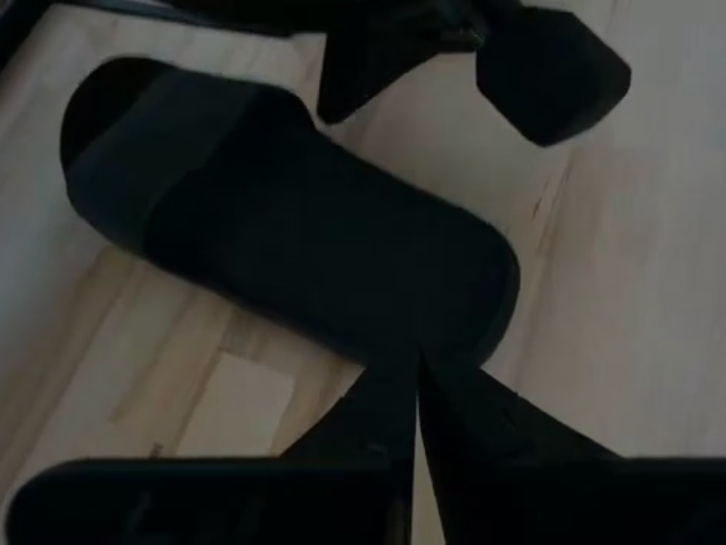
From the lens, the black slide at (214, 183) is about 24.2 centimeters away.
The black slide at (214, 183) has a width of 9.6 centimeters.
